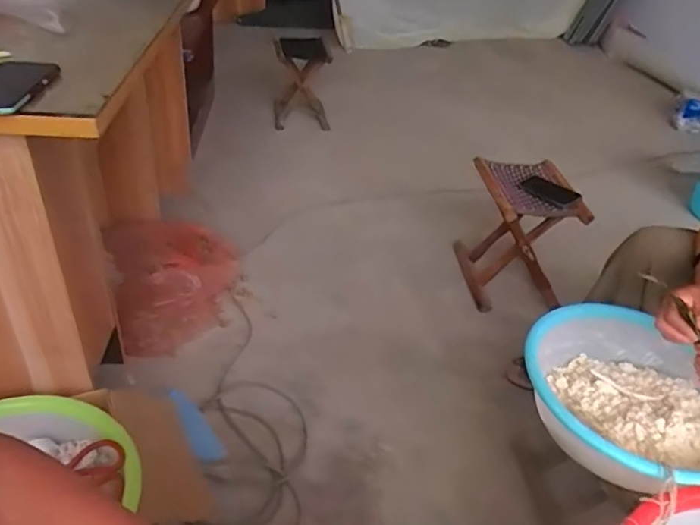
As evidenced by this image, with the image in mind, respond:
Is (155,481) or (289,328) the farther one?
(289,328)

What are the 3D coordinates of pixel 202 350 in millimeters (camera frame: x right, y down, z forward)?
(-402, 239, 1512)

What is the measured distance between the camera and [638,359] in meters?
1.11

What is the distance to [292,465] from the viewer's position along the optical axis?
47.14 inches

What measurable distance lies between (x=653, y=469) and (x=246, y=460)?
29.79 inches

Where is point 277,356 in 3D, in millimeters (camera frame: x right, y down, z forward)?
(-194, 251, 1471)

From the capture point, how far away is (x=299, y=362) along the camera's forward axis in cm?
145.8

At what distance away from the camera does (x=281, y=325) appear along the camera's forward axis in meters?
1.64

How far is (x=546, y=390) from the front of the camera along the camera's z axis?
933 millimetres

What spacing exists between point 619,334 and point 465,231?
1022mm

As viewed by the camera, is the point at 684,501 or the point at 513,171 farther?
the point at 513,171

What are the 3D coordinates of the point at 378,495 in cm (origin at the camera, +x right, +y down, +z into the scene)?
(5.9, 48.4, 115.4)

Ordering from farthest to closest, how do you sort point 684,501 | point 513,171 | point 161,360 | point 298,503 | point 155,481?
point 513,171 → point 161,360 → point 298,503 → point 155,481 → point 684,501

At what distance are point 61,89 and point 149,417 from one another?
0.59 m

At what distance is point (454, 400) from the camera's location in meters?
1.40

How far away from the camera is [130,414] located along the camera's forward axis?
3.332ft

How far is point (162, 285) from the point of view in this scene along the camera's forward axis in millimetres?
1567

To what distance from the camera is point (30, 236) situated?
83.4 cm

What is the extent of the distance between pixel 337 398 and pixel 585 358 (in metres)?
0.60

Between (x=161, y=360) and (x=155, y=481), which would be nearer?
(x=155, y=481)

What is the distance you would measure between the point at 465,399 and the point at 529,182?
0.73m

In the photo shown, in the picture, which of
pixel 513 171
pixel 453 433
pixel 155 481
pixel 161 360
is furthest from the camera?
pixel 513 171

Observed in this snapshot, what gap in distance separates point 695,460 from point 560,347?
28.3 centimetres
